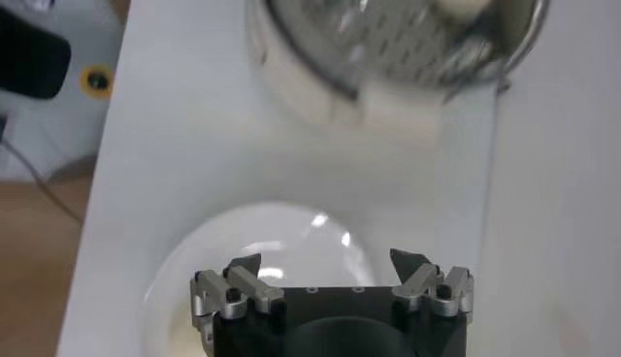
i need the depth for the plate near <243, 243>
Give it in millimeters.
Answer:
419 millimeters.
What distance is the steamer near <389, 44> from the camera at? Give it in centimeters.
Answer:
33.9 centimeters.
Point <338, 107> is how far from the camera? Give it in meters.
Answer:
0.328 meters.
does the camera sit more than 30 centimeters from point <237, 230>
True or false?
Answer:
True.
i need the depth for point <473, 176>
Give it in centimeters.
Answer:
54.8 centimeters.
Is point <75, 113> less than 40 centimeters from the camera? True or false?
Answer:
False.
